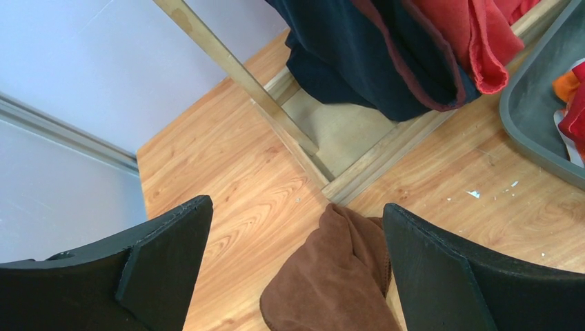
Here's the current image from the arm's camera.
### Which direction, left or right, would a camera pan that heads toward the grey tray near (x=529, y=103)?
Right.

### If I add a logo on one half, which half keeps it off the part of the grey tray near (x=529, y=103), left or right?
Left.

